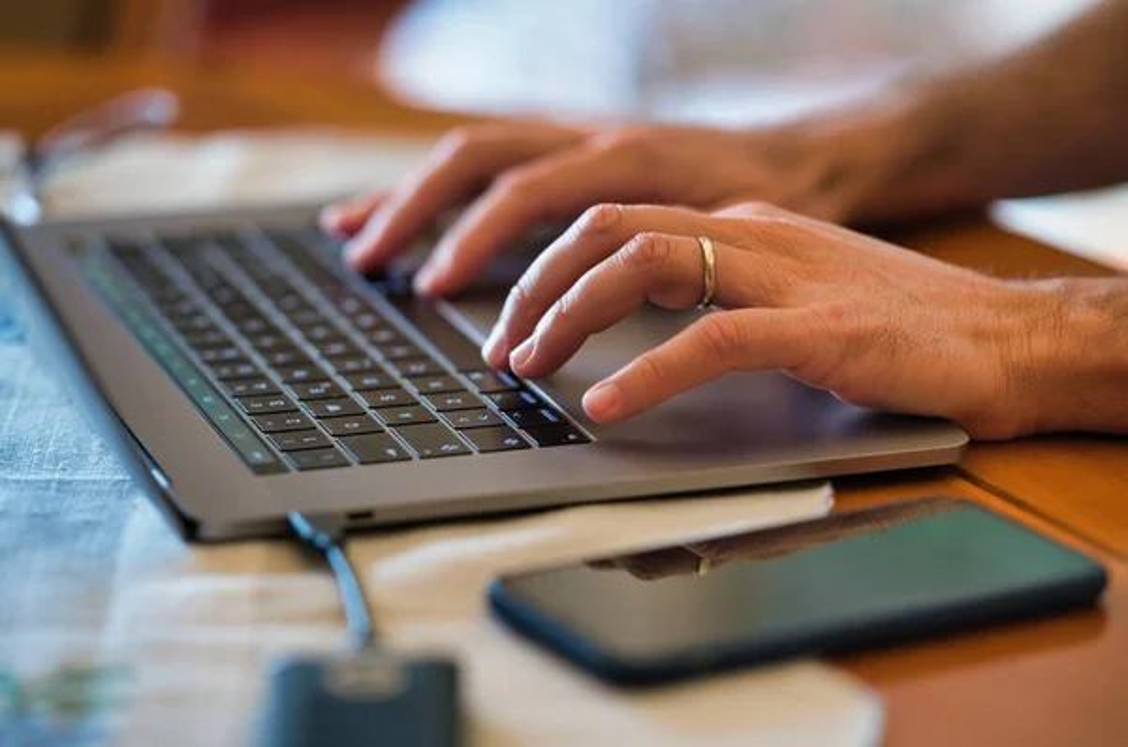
Q: Is distance camera to the black phone case smaller than 30 inches? Write 1 for yes and 0 for no.
A: 1
Q: Do you think the point at (249, 373) or the smartphone is closer to the camera?
A: The smartphone
Q: Judging by depth only, is the laptop keyboard nearer to the viewer than the charging cable? Write 1 for yes and 0 for no.
A: 0
Q: What is the distance between the camera and the gold ring at (707, 271)?
A: 27.7 inches
Q: Give an estimate of the distance between the black phone case at (799, 642) and the laptop keyboard at (316, 356).
A: 10.2 inches
Q: Is the point at (339, 390) set back farther from the camera than the point at (8, 189)? Write 1 for yes and 0 for no.
A: 0
